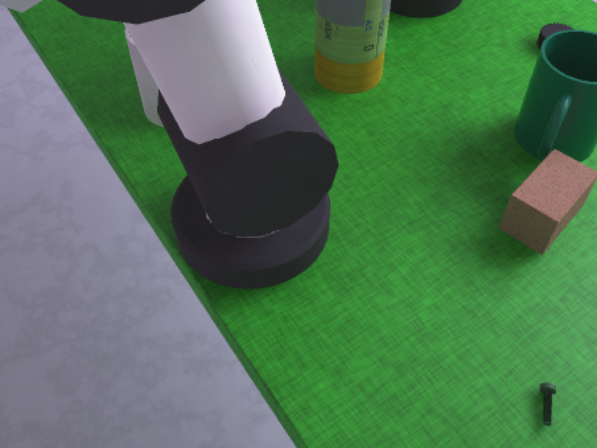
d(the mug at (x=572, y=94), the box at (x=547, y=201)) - 10 cm
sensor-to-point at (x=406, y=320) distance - 52 cm
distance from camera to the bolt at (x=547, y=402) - 47 cm
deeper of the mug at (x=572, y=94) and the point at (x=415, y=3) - The point at (x=415, y=3)
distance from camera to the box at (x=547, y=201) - 54 cm
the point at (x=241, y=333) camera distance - 51 cm
